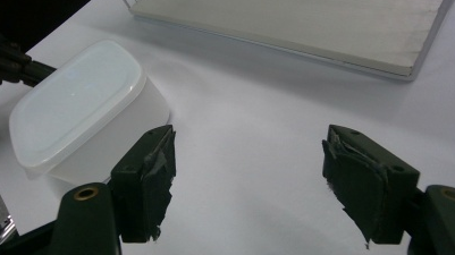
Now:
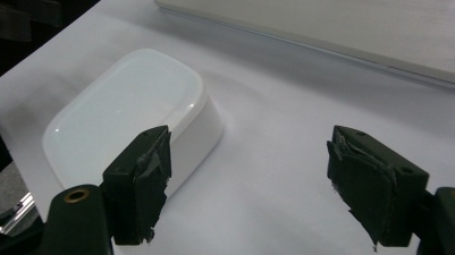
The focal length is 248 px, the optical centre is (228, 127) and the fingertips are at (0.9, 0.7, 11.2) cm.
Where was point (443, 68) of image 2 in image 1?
[390, 61]
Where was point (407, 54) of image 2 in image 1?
[359, 50]
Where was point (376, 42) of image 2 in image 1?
[331, 39]
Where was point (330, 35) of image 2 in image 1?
[290, 35]
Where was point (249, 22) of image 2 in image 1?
[215, 25]
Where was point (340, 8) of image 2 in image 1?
[301, 9]
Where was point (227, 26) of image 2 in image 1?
[197, 30]
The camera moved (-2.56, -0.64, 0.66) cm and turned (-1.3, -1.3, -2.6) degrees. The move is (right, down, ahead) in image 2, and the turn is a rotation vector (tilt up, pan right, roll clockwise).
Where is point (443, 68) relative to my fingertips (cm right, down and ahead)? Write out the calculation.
In image 1: (390, 61)
Lens distortion: small
Without the rotation = (390, 61) rotated by (1.3, 1.3, 2.6) degrees = (402, 62)
Parallax in x = 402 - 443 = -41 px
Pixels from centre = 402 - 228 = 174 px
Depth = (focal length × move right - pixels from centre × move ahead) / parallax = (248 × (-2.56) - 174 × 0.66) / (-41) = (-634.88 - 114.84) / (-41) = -749.72 / (-41) = 18.3 cm
Right of the camera = (x - centre x) × depth / focal length = (443 - 228) × 18.3 / 248 = 15.9 cm
Down from the camera = (y - centre y) × depth / focal length = (68 - 127) × 18.3 / 248 = -4.4 cm
From the fingertips = (right, down, depth) - fingertips = (15.9, -4.4, 18.3) - (0.9, 0.7, 11.2) = (15.0, -5.1, 7.1) cm
Between the fingers? no
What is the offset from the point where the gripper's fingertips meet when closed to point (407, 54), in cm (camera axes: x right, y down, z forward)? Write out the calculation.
In image 1: (359, 50)
Lens distortion: small
Without the rotation = (359, 50) rotated by (1.3, 1.3, 2.6) degrees = (371, 49)
Parallax in x = 371 - 407 = -36 px
Pixels from centre = 371 - 228 = 143 px
Depth = (focal length × move right - pixels from centre × move ahead) / parallax = (248 × (-2.56) - 143 × 0.66) / (-36) = (-634.88 - 94.38) / (-36) = -729.26 / (-36) = 20.3 cm
Right of the camera ≈ 14.9 cm
Down from the camera ≈ -6.0 cm
From the fingertips = (right, down, depth) - fingertips = (14.9, -6.0, 20.3) - (0.9, 0.7, 11.2) = (14.0, -6.7, 9.1) cm
Between the fingers? no
